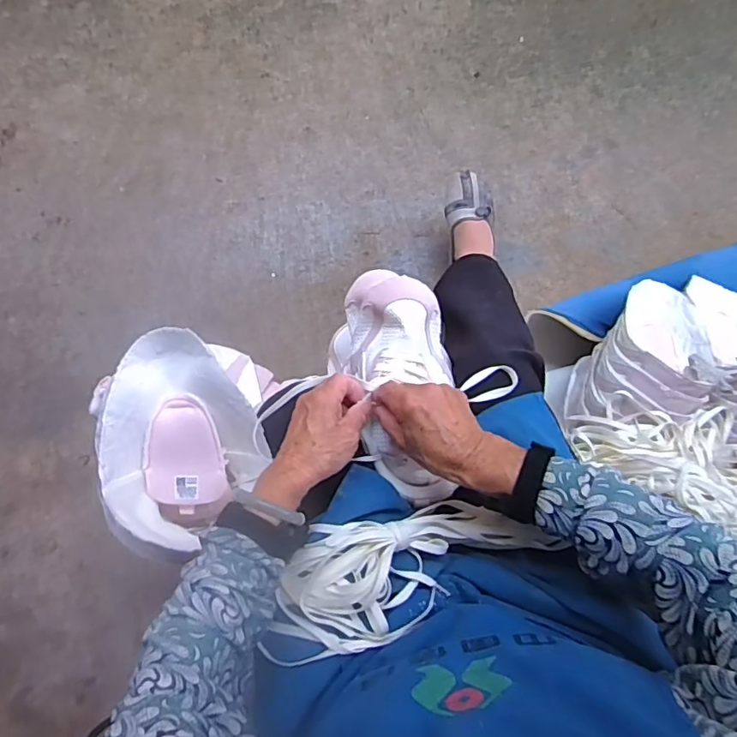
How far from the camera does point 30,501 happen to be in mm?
915

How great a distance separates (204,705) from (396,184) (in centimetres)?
93.8

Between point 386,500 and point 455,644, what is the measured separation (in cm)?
16.0

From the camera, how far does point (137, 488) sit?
57.6 centimetres

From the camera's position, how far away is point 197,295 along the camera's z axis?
101.6cm

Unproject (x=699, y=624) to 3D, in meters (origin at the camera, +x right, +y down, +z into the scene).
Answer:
(0.222, 0.171, 0.365)

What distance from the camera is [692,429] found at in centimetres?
74.7

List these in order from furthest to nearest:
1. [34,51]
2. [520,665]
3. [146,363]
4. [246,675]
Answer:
[34,51]
[146,363]
[246,675]
[520,665]

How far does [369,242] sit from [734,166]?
75.4cm

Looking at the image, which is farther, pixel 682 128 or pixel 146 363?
pixel 682 128

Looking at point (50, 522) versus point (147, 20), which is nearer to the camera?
point (50, 522)

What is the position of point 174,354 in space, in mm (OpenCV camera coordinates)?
(-204, -15, 573)

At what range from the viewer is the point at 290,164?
109.0 cm

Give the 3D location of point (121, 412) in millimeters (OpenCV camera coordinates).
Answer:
(-249, 44, 551)

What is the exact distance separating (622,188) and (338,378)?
0.85 meters

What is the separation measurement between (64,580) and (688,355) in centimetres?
103.7

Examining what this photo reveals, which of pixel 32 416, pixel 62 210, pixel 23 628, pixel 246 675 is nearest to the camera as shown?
pixel 246 675

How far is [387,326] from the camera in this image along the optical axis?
0.58 m

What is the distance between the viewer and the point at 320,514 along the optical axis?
1.726ft

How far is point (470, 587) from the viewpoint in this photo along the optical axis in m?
0.53

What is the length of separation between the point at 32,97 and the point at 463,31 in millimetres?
920

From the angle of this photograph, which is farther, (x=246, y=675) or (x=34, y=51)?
(x=34, y=51)

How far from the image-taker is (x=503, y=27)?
1.18 meters
